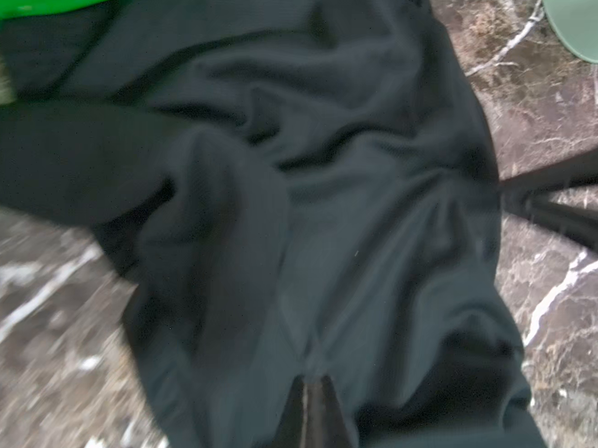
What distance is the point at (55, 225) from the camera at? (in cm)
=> Approx. 16 cm
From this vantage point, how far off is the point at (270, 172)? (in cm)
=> Approx. 16 cm
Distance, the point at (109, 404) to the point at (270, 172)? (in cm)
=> Approx. 14 cm
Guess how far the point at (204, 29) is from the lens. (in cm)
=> Approx. 17 cm
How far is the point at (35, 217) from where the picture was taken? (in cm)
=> Approx. 16 cm
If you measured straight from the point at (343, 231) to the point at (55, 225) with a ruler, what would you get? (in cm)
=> Approx. 15 cm
